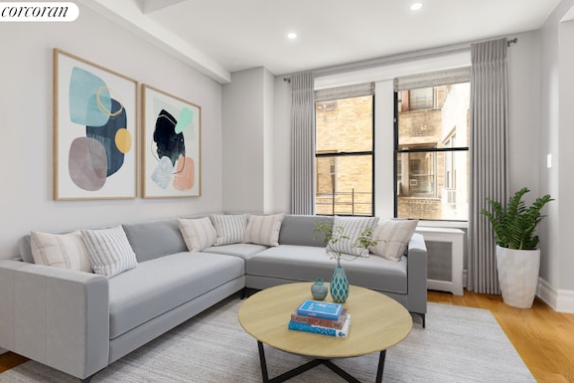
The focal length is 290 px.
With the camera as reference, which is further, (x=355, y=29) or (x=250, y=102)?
(x=250, y=102)

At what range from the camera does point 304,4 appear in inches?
102

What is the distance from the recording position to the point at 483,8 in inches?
103

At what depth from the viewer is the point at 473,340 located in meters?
2.08

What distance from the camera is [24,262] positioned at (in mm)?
1911

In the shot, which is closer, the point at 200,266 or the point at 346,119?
the point at 200,266

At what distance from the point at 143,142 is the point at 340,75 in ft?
8.38

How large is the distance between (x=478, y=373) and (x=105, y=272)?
249 cm

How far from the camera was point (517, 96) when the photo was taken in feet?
10.2

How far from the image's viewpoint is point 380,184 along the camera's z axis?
3733 millimetres

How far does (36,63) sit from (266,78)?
2.48 meters

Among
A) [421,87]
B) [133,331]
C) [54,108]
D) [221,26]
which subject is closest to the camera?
[133,331]

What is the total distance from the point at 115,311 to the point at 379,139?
10.7ft

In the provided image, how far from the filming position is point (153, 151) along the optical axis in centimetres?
308

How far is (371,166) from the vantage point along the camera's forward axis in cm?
384

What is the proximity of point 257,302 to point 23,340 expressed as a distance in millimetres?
1343

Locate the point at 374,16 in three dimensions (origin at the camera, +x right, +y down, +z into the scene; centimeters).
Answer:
(82, -162, 275)

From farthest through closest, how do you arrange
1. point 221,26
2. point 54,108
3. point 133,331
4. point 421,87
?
point 421,87 → point 221,26 → point 54,108 → point 133,331

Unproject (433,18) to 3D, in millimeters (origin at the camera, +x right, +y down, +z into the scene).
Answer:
(1375, -1618, 2777)

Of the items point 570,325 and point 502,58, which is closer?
point 570,325

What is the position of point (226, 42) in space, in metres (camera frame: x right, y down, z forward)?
(-0.66, -1.64, 3.28)

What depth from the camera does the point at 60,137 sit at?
2255 millimetres

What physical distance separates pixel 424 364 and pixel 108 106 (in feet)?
10.2
